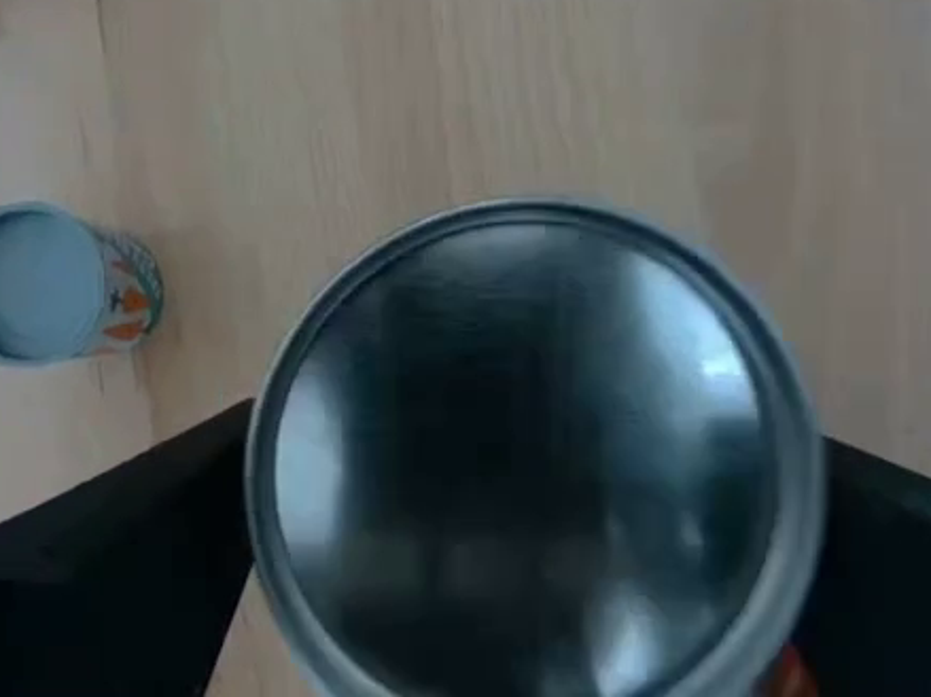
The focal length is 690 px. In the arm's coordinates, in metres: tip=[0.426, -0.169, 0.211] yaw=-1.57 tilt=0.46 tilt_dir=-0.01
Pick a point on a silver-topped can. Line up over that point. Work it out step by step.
Silver-topped can: pixel (533, 450)
Spot straight below the gripper: (511, 441)
Gap right in the picture ≈ 0.001 m
Gap up in the picture ≈ 0.001 m
Picture right, in the arm's axes = (cos(yaw), sin(yaw)) = (cos(-1.57), sin(-1.57)) = (0.001, -1.000)
Picture up, in the arm's axes = (-sin(yaw), cos(yaw)) = (1.000, 0.001)
Move = gap right * picture right + gap up * picture up = 0.001 * (0.001, -1.000) + 0.001 * (1.000, 0.001) = (0.001, -0.001) m
Goal = tip + move = (0.426, -0.169) + (0.001, -0.001) = (0.427, -0.170) m
Distance to move = sqrt(0.001^2 + (-0.001)^2) = 0.001 m
Lined up to begin with (within 0.02 m)? 0.001 < 0.02, so yes
